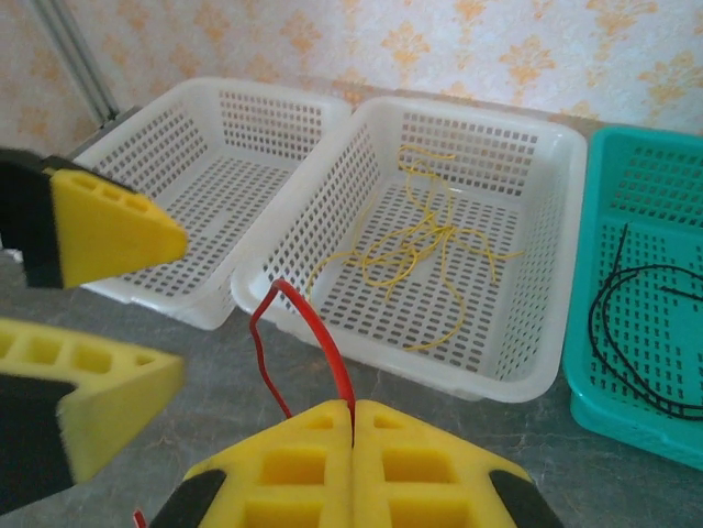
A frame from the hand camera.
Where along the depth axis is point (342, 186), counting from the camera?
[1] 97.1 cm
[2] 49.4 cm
2

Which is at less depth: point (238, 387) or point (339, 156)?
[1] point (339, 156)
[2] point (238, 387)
2

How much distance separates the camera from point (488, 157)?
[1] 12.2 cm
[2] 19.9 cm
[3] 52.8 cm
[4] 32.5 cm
3

